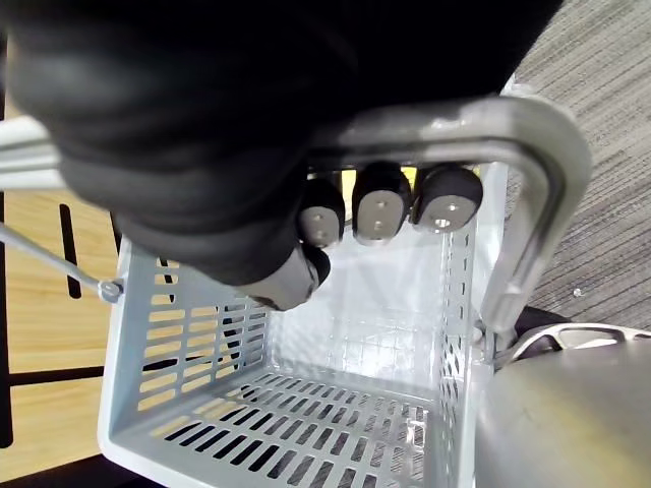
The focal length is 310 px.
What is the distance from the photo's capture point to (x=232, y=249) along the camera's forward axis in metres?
0.066

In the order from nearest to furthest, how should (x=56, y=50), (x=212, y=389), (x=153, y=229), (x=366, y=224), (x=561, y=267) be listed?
(x=56, y=50) → (x=153, y=229) → (x=366, y=224) → (x=212, y=389) → (x=561, y=267)

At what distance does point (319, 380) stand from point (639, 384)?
0.305m

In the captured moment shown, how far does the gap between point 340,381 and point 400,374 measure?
2.87 inches

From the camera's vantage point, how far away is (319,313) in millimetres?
394

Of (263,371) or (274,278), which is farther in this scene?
(263,371)

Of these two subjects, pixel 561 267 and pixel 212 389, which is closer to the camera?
pixel 212 389

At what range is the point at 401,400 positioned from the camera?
13.20 inches

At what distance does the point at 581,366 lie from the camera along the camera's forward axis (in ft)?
0.473

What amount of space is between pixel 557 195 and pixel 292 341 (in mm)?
373

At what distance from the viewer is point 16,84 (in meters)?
0.041

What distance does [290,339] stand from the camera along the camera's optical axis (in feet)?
1.330

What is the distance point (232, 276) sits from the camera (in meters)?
0.077

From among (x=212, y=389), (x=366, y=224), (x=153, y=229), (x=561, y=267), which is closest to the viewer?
(x=153, y=229)

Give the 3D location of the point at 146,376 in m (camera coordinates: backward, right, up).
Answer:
(-0.270, -0.150, -0.106)

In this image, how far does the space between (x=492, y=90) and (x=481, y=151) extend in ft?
0.035

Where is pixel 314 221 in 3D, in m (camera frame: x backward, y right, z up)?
(-0.089, -0.001, 0.010)

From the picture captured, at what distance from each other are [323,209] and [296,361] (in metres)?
0.350

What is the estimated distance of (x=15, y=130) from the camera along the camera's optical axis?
8.1 centimetres

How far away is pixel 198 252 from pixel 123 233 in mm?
18

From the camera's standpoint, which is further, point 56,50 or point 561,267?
point 561,267

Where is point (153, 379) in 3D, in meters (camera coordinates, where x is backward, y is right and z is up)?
(-0.275, -0.147, -0.111)

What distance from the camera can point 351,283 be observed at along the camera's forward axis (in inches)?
15.20
